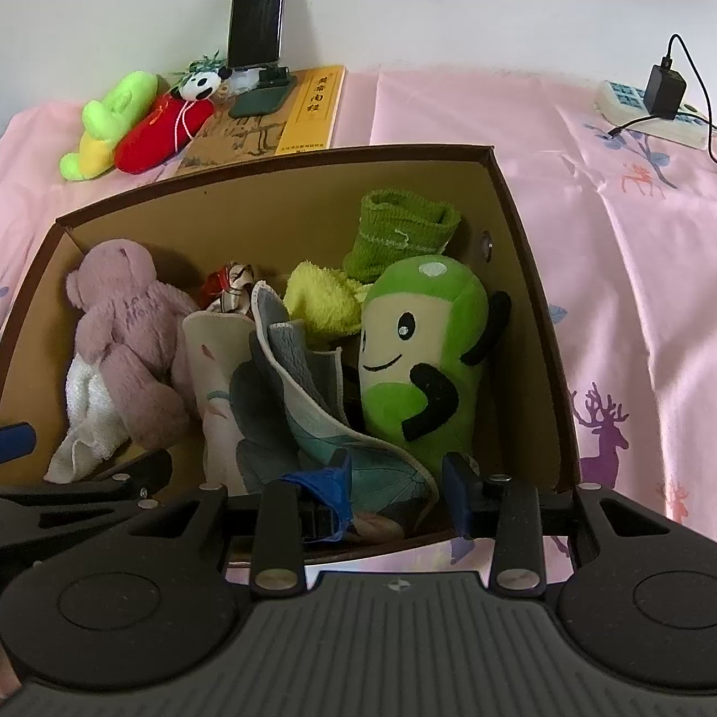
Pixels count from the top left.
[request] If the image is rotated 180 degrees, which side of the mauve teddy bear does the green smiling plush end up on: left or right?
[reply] left
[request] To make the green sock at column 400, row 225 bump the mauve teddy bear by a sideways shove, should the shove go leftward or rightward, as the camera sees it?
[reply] leftward
